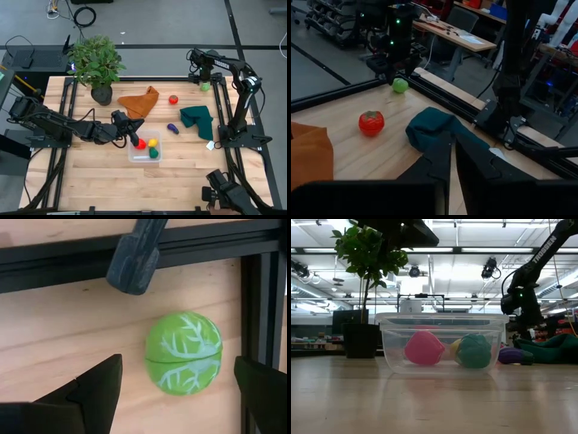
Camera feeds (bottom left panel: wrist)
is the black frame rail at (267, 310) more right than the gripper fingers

Yes.

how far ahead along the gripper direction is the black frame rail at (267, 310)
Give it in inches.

Approx. 1.9 in.

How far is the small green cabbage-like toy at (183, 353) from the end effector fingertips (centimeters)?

Approx. 0.7 cm.

